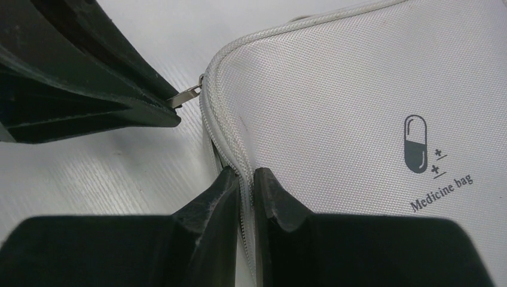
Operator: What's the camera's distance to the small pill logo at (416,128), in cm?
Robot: 16.5
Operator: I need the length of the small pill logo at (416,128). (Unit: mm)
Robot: 37
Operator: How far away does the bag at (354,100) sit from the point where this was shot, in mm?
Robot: 157
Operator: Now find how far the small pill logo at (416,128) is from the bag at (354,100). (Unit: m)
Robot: 0.048
